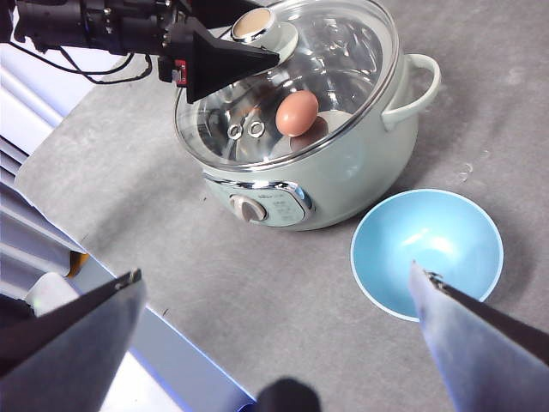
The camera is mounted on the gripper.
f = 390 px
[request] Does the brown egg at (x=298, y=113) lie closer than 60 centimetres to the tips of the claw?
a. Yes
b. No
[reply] a
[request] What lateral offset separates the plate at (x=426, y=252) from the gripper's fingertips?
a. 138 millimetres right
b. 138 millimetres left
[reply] a
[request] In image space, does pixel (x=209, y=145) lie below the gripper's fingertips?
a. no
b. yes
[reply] a
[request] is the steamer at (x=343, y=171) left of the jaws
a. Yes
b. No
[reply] b
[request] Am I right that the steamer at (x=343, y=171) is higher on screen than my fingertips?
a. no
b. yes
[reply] b
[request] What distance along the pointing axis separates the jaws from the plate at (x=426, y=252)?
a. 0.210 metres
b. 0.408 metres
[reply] a
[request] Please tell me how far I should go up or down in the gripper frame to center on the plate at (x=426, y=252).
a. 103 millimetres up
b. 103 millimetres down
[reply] b
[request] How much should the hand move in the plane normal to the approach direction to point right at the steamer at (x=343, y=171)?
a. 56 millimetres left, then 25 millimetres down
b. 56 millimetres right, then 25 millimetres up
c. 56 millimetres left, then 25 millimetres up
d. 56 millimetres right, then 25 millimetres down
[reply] d
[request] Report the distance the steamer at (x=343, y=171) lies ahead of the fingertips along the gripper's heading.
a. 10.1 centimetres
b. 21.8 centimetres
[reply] b
